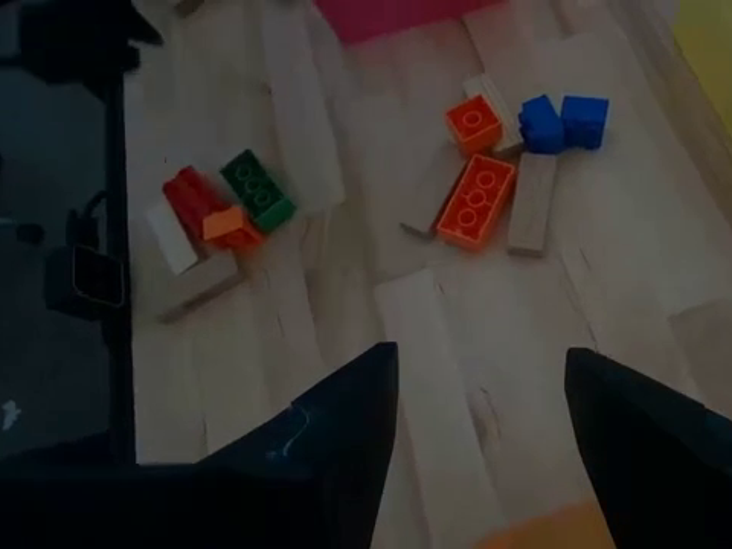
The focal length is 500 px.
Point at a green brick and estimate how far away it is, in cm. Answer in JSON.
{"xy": [269, 205], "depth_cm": 38.0}
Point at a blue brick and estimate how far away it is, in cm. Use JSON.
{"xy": [543, 128], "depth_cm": 34.7}
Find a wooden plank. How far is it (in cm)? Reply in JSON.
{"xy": [539, 165], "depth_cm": 35.7}
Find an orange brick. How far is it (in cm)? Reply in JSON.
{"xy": [485, 188], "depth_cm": 34.9}
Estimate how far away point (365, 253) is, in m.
0.37
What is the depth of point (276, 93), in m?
0.45
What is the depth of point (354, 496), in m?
0.07
